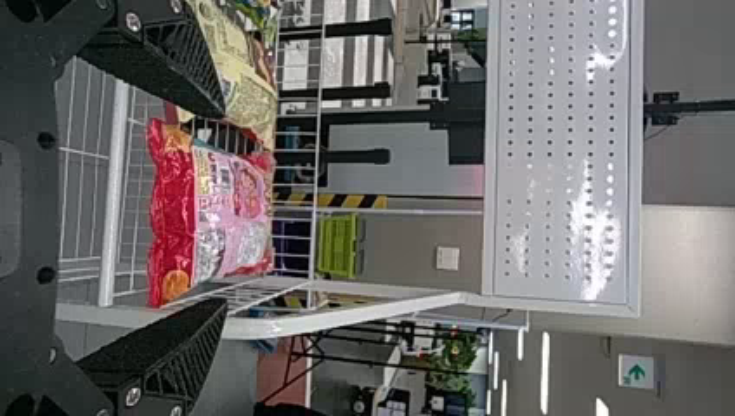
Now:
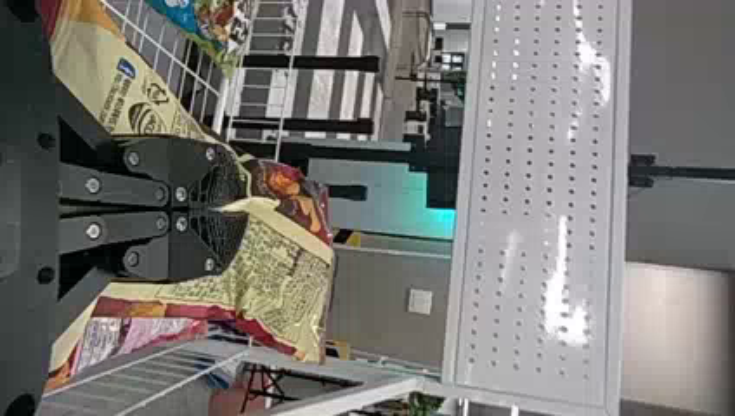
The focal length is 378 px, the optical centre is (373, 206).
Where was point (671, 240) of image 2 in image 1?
[699, 181]
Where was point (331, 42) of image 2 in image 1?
[339, 9]
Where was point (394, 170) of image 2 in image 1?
[415, 130]
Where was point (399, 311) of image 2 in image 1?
[427, 268]
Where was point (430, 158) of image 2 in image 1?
[450, 114]
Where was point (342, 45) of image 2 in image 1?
[349, 11]
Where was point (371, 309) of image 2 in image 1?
[401, 269]
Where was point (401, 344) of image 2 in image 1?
hidden
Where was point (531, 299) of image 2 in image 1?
[557, 216]
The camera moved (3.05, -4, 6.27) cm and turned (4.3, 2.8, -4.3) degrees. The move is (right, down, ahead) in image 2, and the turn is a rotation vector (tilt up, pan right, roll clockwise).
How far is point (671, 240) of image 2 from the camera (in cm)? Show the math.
Same point in image 1: (699, 181)
Lens distortion: small
Corrected for the turn = (699, 181) rotated by (-4.3, -2.8, 4.3) degrees = (668, 233)
Disparity in y = 233 - 240 = -7 px, too small to triangulate
Estimated depth ≈ 231.5 cm
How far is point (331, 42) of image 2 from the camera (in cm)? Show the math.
Same point in image 1: (339, 9)
Lens distortion: small
Corrected for the turn = (339, 9) rotated by (-4.3, -2.8, 4.3) degrees = (335, 40)
Disparity in x = 335 - 331 = 4 px, too small to triangulate
Estimated depth ≈ 346.1 cm
